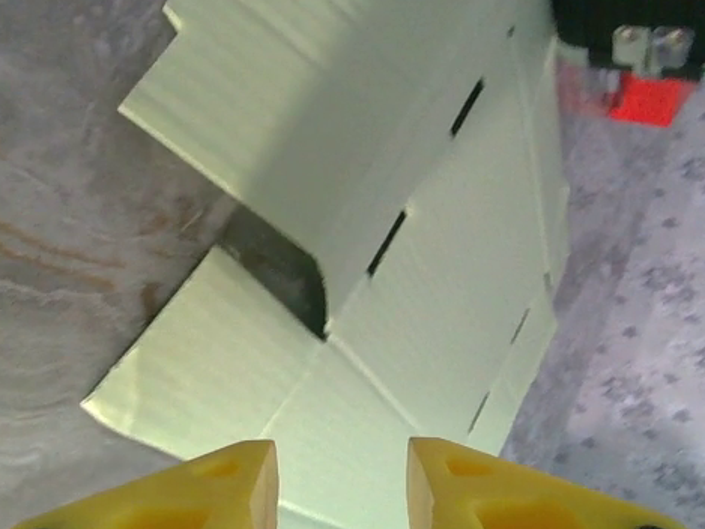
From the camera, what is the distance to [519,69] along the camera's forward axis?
18.9 cm

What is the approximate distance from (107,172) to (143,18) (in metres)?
0.02

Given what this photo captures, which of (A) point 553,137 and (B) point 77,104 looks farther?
(A) point 553,137

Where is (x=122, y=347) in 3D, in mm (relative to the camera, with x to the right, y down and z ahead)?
(-39, 14, 99)

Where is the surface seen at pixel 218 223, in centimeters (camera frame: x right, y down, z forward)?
(-2.5, -0.8, 10.8)

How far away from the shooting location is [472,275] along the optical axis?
0.21 m

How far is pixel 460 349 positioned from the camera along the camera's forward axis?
0.23m

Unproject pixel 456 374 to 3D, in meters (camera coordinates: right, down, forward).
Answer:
(0.040, 0.042, 0.230)

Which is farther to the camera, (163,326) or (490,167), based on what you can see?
(490,167)

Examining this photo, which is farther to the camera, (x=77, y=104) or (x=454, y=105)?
(x=454, y=105)

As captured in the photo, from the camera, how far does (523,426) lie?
37.7 cm

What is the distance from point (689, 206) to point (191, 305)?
0.61 meters

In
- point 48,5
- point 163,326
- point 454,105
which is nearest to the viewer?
point 48,5

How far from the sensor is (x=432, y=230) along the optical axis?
17.1cm

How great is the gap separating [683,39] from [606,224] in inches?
9.25

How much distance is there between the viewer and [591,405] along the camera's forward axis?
1.953 feet

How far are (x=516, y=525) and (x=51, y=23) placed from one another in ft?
0.28

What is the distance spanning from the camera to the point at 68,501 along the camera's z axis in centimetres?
9.9

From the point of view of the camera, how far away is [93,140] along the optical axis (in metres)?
0.08

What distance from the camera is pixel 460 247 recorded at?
194 millimetres

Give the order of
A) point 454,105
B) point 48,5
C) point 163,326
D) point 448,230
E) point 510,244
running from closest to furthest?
point 48,5 → point 163,326 → point 454,105 → point 448,230 → point 510,244

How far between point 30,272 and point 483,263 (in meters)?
0.17

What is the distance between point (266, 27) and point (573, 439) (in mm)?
591
